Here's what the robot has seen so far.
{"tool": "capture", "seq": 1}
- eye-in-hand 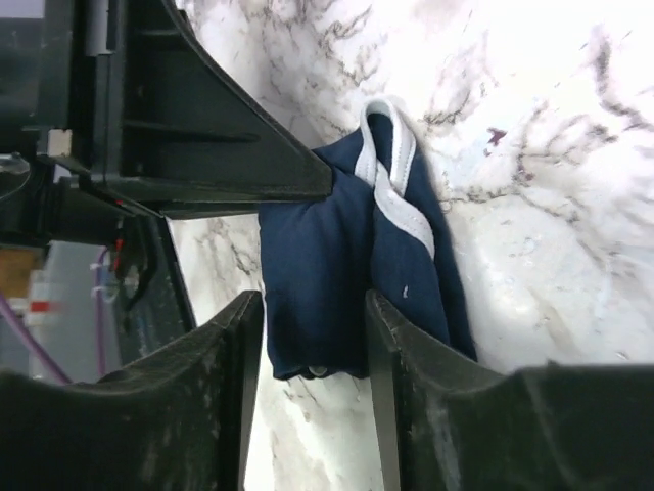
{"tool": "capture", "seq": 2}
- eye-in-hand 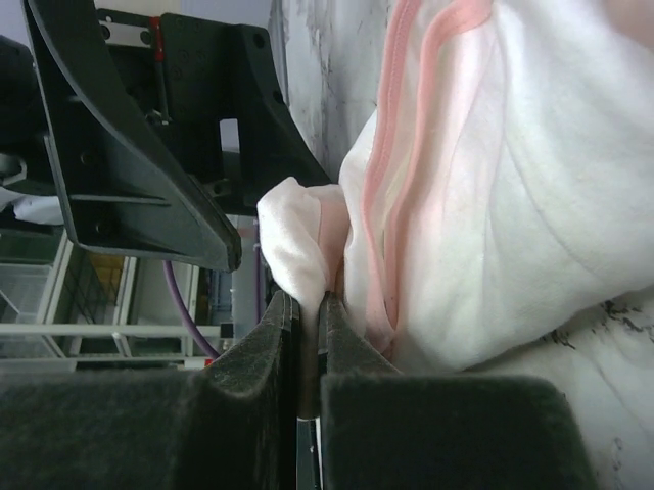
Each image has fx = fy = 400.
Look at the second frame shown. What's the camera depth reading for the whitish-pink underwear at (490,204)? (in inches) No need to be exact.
3
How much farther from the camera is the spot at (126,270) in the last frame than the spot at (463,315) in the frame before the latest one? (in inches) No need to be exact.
121
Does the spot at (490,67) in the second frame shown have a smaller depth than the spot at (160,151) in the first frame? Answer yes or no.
yes
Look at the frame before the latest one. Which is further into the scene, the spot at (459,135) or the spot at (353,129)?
spot at (353,129)
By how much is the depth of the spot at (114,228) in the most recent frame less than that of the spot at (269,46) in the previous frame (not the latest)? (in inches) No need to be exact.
3
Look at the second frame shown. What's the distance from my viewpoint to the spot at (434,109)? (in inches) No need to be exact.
5
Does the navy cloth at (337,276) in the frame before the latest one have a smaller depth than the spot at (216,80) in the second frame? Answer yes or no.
yes
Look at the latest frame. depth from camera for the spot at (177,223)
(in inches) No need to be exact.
6
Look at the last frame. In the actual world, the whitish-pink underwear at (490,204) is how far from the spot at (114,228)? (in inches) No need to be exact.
6
